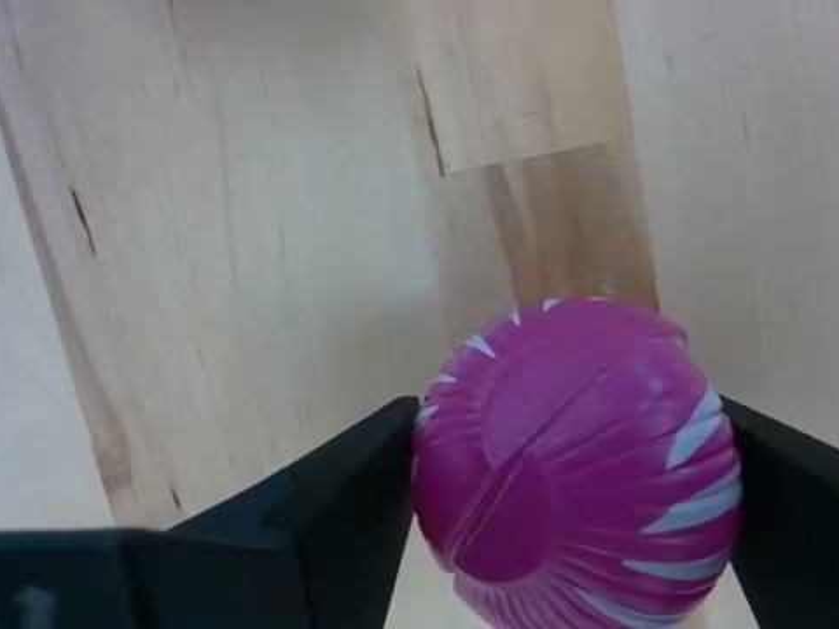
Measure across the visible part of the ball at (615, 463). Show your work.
Real size ≈ 4.6 cm
Opposite edges: (415, 463), (738, 463)
Apparent size = 738 − 415 = 323 px
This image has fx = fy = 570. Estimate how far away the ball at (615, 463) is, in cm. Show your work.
Distance = focal length × real size ÷ apparent size = 570 × 4.6 ÷ 323 = 8.1 cm
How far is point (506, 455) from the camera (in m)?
0.08
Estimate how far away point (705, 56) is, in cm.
10.7
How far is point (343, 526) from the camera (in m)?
0.07
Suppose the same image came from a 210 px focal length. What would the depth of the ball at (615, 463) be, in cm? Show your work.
Distance = focal length × real size ÷ apparent size = 210 × 4.6 ÷ 323 = 3.0 cm
